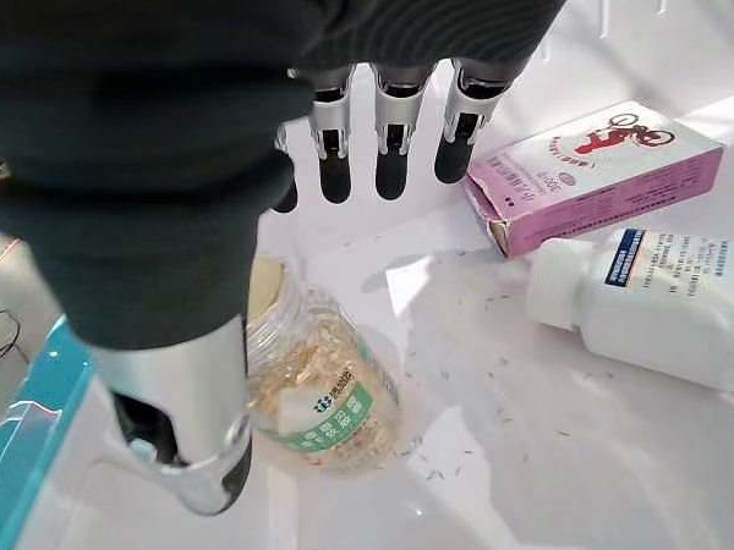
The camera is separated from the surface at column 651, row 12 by 18.4 centimeters.
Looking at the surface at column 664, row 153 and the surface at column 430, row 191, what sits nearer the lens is the surface at column 664, row 153.
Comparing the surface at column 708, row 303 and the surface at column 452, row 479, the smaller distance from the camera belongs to the surface at column 708, row 303.
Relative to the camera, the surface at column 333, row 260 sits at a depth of 24.8 centimeters.
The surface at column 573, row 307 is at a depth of 14.4 centimeters.
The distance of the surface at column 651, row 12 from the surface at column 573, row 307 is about 16.1 centimeters.
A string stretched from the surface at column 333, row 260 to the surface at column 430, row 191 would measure 7.6 centimeters.
